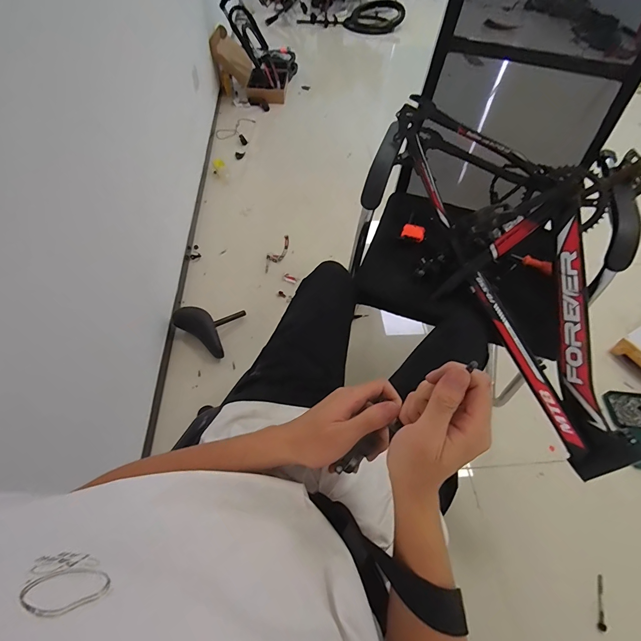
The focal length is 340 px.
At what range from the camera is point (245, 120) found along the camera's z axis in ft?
7.26

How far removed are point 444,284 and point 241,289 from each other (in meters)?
0.86

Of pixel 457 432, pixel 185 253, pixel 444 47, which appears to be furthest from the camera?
pixel 185 253

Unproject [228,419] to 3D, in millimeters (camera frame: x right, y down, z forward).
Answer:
(-130, 139, 482)

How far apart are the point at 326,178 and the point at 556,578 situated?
200.0 centimetres

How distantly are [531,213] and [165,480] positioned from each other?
2.611 ft

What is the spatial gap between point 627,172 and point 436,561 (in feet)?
2.81

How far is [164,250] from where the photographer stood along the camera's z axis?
122.1 cm

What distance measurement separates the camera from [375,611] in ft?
1.07

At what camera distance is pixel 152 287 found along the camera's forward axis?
1.06 metres

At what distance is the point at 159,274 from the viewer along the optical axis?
1.14 m

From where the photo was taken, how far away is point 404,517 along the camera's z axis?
0.28 meters

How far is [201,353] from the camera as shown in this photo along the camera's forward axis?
1.18 m

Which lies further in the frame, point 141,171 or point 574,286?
point 141,171

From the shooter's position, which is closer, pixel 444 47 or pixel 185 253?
pixel 444 47

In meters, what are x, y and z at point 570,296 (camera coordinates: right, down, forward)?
(0.492, -0.047, 0.670)

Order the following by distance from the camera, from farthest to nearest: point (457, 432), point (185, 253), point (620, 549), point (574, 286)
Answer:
point (185, 253)
point (620, 549)
point (574, 286)
point (457, 432)

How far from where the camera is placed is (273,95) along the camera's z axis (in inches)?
88.07

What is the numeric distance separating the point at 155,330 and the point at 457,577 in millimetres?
1111

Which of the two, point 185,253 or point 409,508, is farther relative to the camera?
point 185,253

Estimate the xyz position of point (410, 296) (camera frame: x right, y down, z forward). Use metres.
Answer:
(0.214, -0.058, 0.811)

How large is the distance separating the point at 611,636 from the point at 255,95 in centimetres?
288.7

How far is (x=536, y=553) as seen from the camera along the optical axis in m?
0.90
